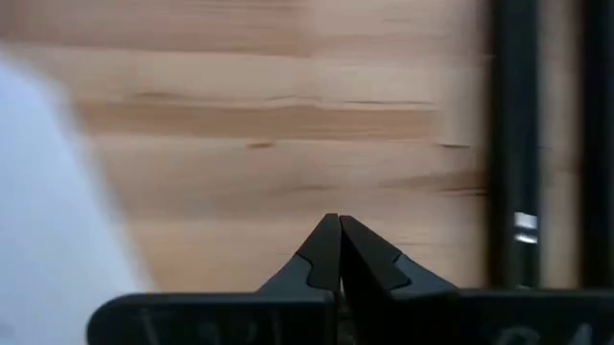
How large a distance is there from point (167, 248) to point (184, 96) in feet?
0.26

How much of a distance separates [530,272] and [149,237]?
0.641ft

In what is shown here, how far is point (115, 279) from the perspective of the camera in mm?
154

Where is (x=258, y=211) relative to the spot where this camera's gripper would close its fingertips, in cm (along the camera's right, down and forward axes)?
(-3.9, 0.2, 5.2)

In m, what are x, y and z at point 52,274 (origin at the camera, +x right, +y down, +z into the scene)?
(-0.127, 0.050, 0.150)

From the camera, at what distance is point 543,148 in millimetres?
162

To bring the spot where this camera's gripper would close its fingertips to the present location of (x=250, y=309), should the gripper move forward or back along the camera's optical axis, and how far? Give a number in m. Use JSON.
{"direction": "back", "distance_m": 0.074}

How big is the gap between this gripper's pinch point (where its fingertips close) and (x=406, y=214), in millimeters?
71

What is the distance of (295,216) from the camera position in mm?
163

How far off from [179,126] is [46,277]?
0.10 m

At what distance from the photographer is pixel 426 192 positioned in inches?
6.66

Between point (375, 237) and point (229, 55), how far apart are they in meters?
0.12

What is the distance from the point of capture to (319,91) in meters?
0.16

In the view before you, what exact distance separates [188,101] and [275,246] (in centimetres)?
8.7

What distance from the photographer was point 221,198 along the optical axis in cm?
16.0

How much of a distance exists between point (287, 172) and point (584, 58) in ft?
0.55

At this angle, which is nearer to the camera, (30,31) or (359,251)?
(359,251)

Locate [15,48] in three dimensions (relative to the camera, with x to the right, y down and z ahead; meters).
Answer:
(-0.146, -0.061, 0.152)

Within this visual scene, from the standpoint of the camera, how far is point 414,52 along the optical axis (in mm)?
168

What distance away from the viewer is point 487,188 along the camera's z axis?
171 mm

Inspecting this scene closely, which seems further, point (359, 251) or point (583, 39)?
point (583, 39)

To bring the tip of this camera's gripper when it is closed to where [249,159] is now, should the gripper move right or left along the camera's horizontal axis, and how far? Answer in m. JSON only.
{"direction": "left", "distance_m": 0.043}

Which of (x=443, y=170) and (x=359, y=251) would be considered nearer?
(x=359, y=251)

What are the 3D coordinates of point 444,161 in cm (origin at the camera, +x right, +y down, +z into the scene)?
(7.2, -0.6, 17.0)

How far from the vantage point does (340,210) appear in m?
0.17
